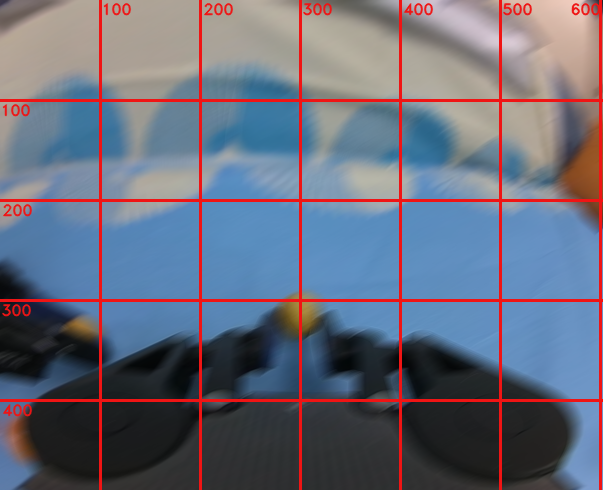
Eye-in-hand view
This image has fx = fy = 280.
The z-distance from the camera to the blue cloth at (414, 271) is 25.7 centimetres.
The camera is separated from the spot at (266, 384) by 16.1 centimetres.
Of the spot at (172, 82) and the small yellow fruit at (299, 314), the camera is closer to the small yellow fruit at (299, 314).
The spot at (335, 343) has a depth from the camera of 10.3 centimetres.
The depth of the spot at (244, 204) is 32.1 centimetres.
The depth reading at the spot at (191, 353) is 8.5 centimetres.
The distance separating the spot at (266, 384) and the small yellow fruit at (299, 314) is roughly 5.9 centimetres.
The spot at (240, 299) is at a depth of 21.3 centimetres.
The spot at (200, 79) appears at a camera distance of 34.3 centimetres.
